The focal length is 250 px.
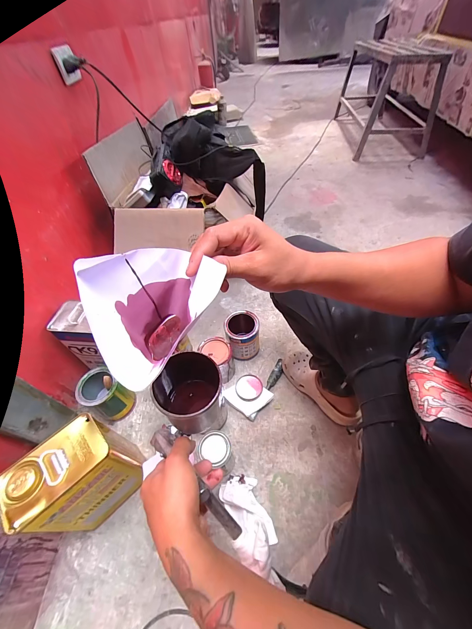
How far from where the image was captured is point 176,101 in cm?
194.4

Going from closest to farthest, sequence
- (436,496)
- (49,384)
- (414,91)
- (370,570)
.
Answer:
(370,570) < (436,496) < (49,384) < (414,91)

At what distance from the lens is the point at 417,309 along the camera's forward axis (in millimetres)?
312

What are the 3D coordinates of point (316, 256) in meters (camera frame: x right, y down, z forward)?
(0.088, -0.063, 0.278)

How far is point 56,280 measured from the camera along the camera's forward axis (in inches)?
26.54

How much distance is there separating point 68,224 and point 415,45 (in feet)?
8.36

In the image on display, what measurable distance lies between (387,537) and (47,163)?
98.0cm

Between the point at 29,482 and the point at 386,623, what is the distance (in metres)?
0.52

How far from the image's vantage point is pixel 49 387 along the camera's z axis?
2.150 feet

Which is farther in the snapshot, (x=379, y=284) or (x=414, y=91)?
(x=414, y=91)

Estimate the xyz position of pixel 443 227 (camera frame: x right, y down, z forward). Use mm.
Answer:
(976, -408, 1194)

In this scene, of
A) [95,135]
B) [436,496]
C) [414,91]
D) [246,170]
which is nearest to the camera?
[436,496]

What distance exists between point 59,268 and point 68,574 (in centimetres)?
68.8

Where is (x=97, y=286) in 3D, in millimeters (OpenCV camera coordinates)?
(-103, -21, 190)

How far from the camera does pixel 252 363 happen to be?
79.7cm

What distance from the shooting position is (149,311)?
236 mm

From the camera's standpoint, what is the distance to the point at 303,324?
51.6 centimetres

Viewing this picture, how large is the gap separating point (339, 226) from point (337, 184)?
18.72 inches

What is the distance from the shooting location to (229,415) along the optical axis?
2.317 feet

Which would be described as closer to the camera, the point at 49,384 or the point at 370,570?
the point at 370,570

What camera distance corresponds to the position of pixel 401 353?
1.216 feet

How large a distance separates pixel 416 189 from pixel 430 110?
0.61 meters
